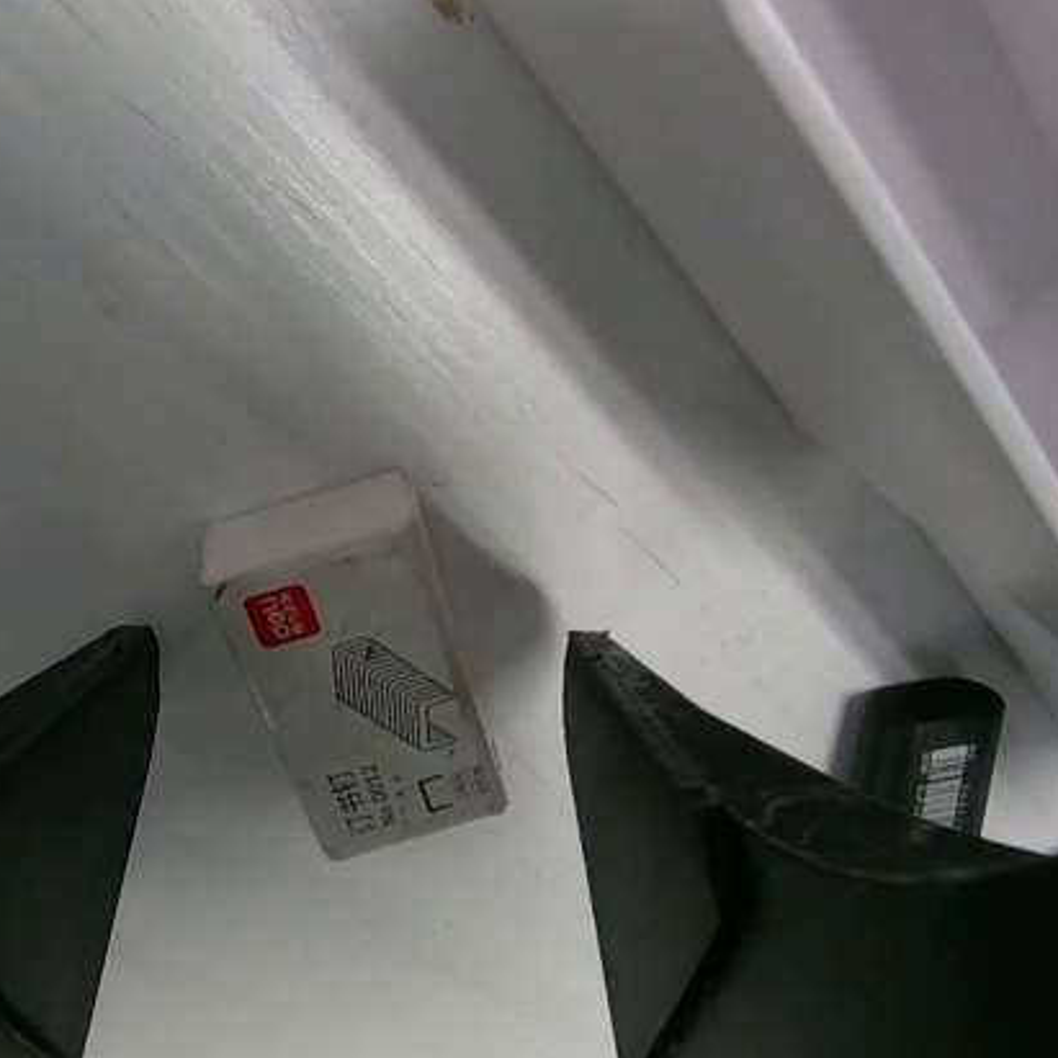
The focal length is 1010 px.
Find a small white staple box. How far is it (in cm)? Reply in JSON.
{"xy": [353, 662], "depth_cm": 13.8}
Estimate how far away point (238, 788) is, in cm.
16.7
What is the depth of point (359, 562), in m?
0.131
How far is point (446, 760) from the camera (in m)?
0.148
